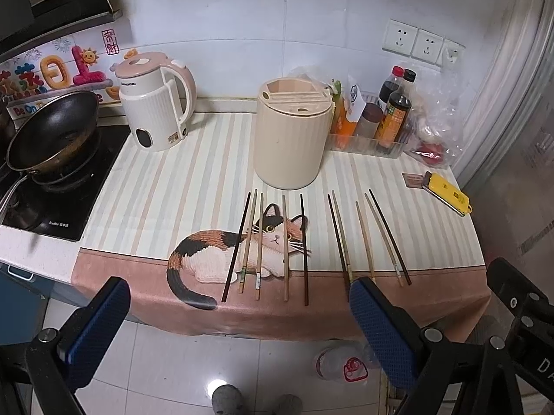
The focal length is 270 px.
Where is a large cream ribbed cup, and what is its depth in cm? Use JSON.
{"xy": [295, 110], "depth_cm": 43.4}
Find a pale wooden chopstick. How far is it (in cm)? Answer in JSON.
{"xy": [249, 228], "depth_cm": 50.5}
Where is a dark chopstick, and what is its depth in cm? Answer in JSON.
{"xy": [227, 282], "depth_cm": 44.2}
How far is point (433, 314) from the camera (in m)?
0.414
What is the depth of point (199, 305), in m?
0.421
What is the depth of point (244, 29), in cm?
57.2
